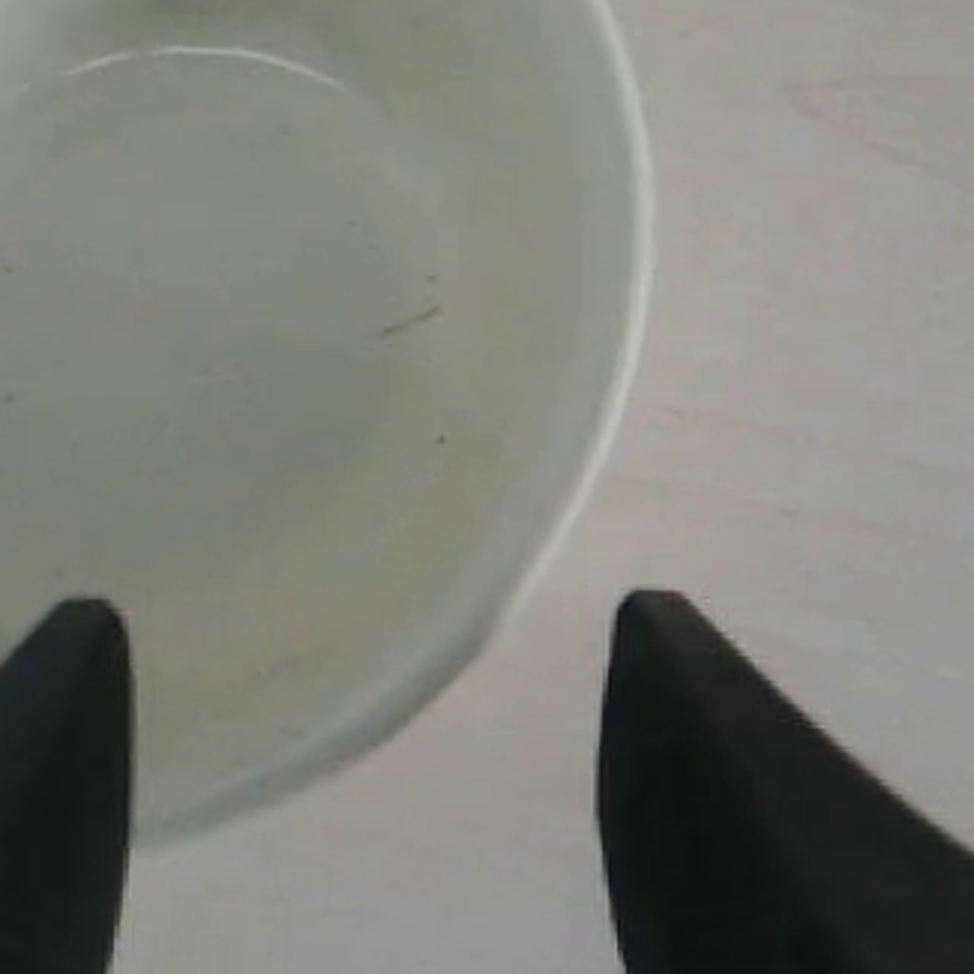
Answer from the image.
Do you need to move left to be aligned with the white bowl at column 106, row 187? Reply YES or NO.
YES
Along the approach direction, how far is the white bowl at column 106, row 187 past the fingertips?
10.6 centimetres
